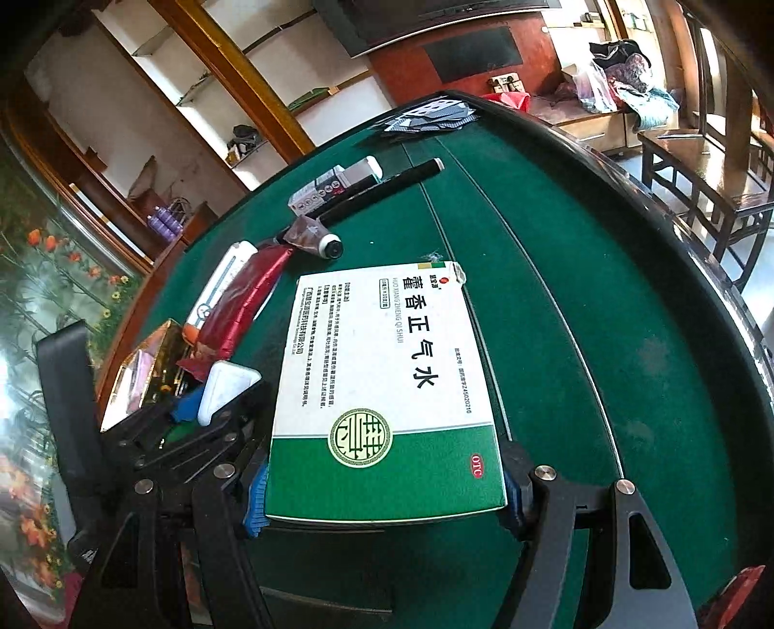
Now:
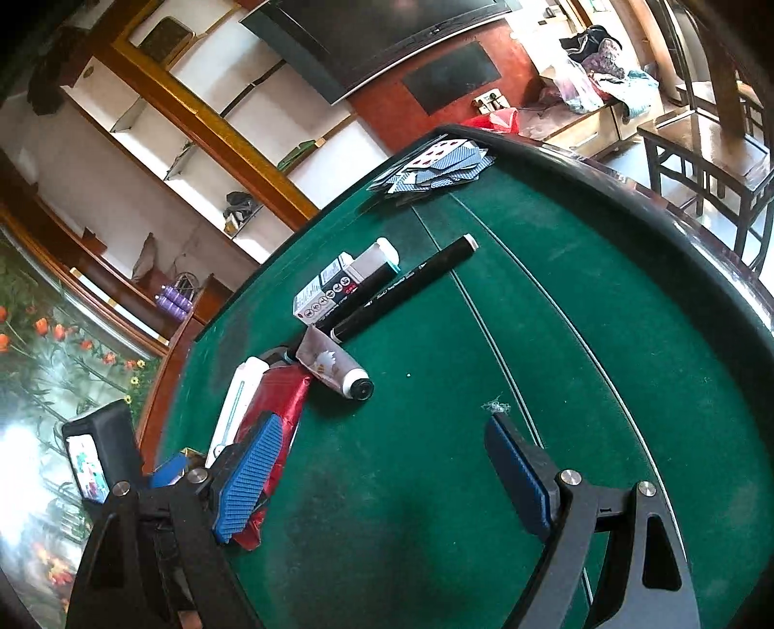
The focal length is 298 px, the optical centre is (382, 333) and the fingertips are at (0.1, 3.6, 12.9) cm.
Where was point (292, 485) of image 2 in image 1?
[260, 331]
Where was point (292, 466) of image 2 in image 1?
[263, 317]
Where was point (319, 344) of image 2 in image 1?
[305, 225]
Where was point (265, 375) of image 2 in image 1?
[253, 256]
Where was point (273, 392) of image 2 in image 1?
[258, 264]
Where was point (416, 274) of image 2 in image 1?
[391, 180]
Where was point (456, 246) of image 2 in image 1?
[427, 165]
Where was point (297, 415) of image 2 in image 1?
[276, 275]
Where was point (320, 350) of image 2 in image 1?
[306, 228]
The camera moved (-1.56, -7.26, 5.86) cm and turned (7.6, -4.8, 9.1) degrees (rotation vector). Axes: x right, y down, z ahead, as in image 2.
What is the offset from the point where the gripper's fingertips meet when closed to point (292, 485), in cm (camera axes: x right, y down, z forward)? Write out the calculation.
Same point in image 1: (260, 331)
Lens distortion: too large to triangulate
Depth by eye ≈ 21.1 cm
Right of the camera ≈ -7.3 cm
Down from the camera ≈ 12.3 cm
Offset = (right, down, depth) − fingertips = (-7.3, 12.3, 21.1) − (0.1, 3.6, 12.9) = (-7.4, 8.7, 8.2) cm
Between the fingers? no
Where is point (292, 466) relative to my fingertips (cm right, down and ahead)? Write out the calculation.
Same point in image 1: (263, 317)
Lens distortion: too large to triangulate
Depth by eye ≈ 22.3 cm
Right of the camera ≈ -7.5 cm
Down from the camera ≈ 11.1 cm
Offset = (right, down, depth) − fingertips = (-7.5, 11.1, 22.3) − (0.1, 3.6, 12.9) = (-7.6, 7.5, 9.4) cm
Between the fingers? no
